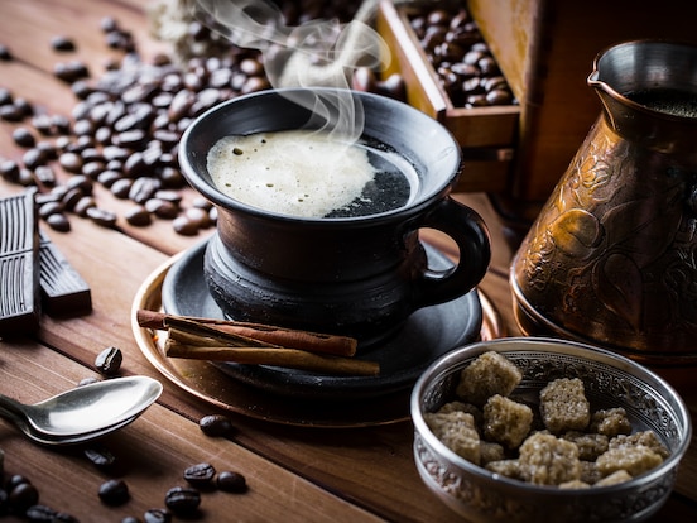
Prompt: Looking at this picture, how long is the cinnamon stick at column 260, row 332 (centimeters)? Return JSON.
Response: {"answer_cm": 7.3}

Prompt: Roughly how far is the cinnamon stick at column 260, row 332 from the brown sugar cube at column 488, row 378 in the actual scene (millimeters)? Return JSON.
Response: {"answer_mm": 79}

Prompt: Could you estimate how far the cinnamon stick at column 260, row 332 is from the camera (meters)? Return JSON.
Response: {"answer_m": 0.499}

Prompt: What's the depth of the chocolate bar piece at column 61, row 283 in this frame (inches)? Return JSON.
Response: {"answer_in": 21.6}

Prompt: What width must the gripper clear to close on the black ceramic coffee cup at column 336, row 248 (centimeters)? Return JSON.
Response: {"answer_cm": 10.4}

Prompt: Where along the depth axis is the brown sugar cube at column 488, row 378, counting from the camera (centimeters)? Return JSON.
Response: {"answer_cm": 47.4}

